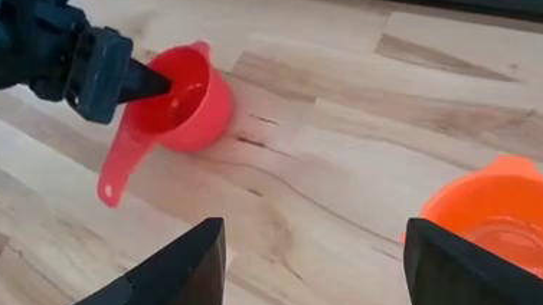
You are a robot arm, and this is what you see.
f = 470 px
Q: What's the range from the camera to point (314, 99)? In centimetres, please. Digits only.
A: 36.5
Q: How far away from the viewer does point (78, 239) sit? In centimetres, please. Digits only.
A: 40.8
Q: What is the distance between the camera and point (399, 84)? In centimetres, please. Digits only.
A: 34.1
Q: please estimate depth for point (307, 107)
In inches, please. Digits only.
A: 14.4
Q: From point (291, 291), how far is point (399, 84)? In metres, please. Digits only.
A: 0.166
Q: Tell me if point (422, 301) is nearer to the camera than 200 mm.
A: Yes
